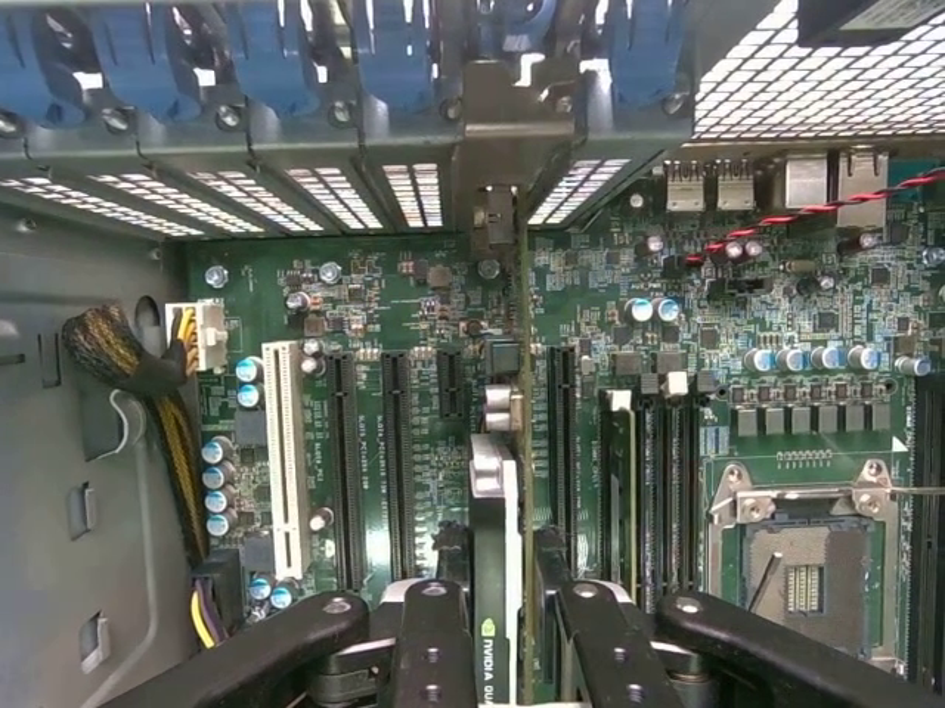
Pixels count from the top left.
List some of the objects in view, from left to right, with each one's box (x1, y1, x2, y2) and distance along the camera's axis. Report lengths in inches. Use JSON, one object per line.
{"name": "black yellow power cable", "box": [63, 304, 208, 566], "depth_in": 5.8}
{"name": "green motherboard", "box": [188, 178, 945, 674], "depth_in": 8.8}
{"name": "black yellow power cable", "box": [190, 590, 216, 649], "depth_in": 7.4}

